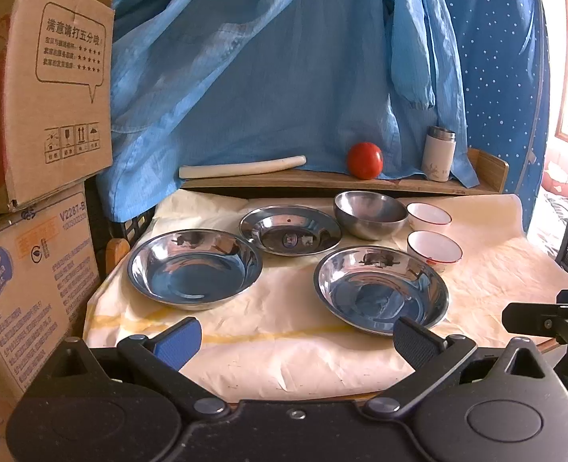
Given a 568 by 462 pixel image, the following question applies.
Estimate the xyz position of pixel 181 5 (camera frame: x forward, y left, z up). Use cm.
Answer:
(27.4, 12.8, 27.8)

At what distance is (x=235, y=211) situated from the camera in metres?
0.548

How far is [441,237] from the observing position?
0.438 meters

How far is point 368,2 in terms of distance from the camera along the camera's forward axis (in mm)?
404

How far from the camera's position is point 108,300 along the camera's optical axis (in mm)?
276

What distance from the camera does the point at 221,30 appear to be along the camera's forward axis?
0.966 feet

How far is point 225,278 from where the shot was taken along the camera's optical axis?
0.365 metres

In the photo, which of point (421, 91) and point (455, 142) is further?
point (455, 142)

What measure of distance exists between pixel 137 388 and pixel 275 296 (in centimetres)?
29.4

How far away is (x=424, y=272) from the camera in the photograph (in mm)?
361

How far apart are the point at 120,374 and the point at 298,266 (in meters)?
0.333

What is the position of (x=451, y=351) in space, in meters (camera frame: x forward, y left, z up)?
(0.080, -0.054, -0.038)

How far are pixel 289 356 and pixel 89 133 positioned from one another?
298 mm

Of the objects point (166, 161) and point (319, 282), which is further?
point (166, 161)

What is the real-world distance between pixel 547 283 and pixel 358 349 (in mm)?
403

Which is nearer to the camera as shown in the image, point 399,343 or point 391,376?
point 399,343

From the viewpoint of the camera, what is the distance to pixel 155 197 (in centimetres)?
45.2
